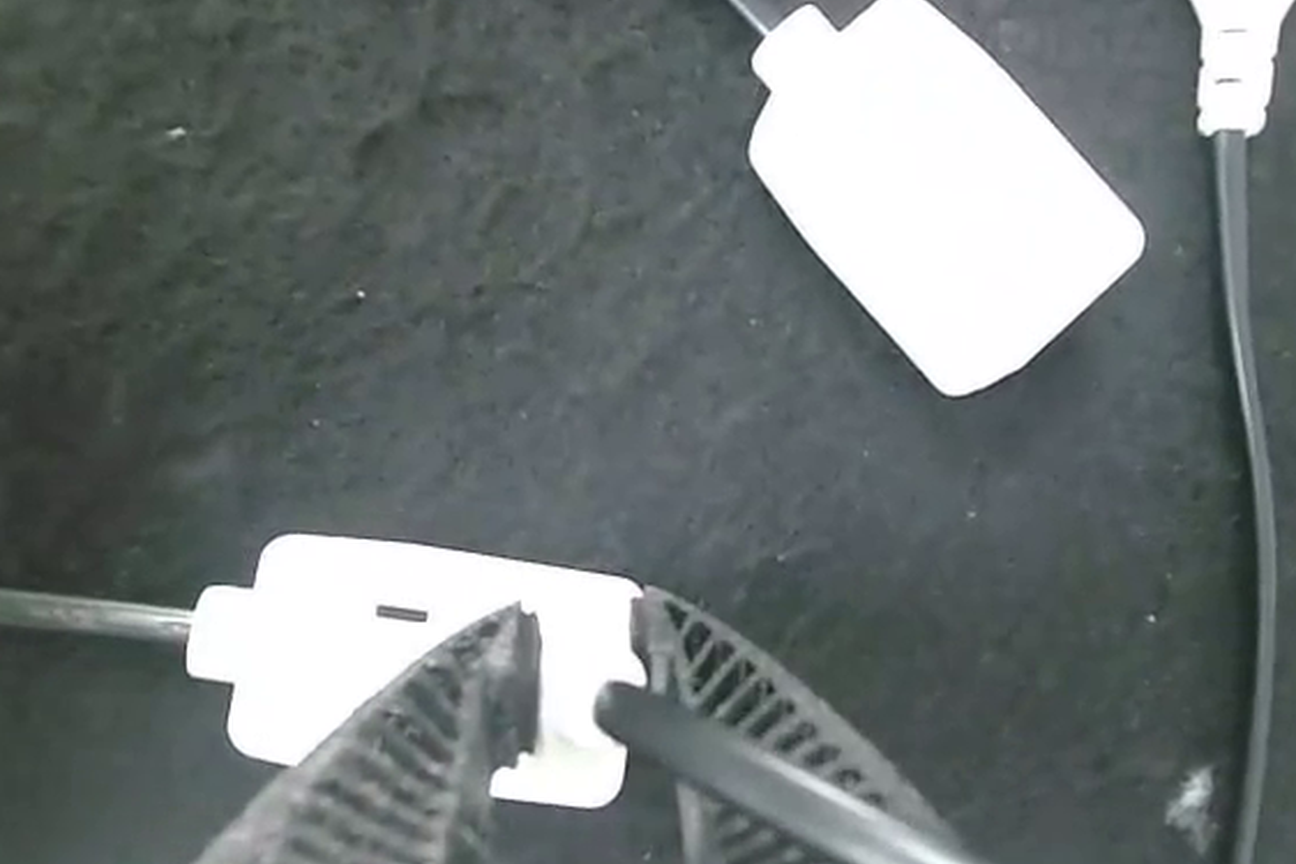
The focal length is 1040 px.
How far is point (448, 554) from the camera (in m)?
0.146
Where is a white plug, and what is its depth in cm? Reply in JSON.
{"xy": [900, 148], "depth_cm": 13.9}
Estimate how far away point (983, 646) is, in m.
0.158
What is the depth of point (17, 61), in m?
0.142
